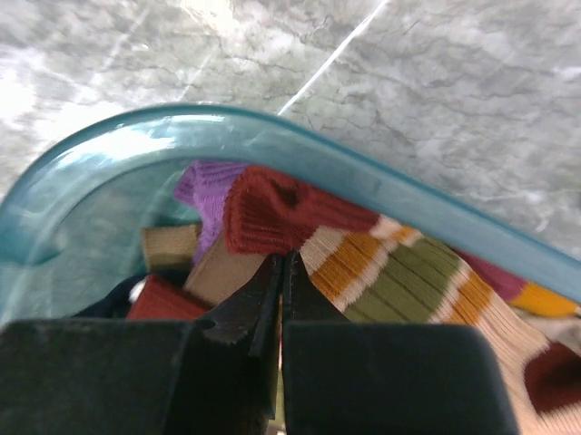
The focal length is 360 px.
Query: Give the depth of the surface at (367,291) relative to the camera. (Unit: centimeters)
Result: That's 15.4 cm.
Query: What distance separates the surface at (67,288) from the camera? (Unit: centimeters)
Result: It's roughly 21.0 cm from the lens.
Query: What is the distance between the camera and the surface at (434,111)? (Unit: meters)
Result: The depth is 0.182 m.
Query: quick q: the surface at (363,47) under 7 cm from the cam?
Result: No.
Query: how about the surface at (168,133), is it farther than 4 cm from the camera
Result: Yes.
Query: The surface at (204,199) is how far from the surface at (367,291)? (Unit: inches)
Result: Around 3.3 in.
